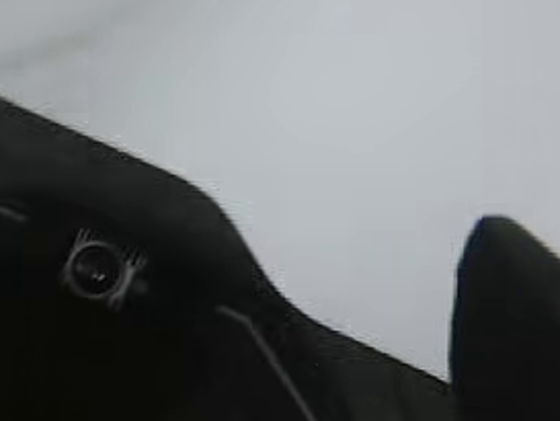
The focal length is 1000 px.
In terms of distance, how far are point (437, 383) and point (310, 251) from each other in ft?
0.17

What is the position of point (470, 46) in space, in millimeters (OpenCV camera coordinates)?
(57, -49, 299)

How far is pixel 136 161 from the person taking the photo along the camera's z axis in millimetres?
320

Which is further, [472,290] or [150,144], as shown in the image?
[150,144]

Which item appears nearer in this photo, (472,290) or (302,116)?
(472,290)

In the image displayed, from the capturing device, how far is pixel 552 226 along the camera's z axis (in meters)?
0.29

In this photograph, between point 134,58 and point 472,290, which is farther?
point 134,58

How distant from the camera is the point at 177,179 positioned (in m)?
0.32

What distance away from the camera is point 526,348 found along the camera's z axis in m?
0.10

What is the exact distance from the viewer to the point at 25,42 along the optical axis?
12.73 inches

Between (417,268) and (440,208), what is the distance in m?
0.02

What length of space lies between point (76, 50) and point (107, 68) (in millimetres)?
12

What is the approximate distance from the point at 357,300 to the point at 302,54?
2.99 inches

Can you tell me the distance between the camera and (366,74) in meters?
0.30

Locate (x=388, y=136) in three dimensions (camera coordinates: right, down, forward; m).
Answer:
(0.033, -0.022, 0.303)

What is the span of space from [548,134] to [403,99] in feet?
0.14

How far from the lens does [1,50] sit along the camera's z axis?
0.33 metres

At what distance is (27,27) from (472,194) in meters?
0.15

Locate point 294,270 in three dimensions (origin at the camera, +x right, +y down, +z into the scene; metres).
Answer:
(0.004, 0.018, 0.307)

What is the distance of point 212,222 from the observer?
318 mm

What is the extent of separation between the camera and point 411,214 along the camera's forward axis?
11.86 inches
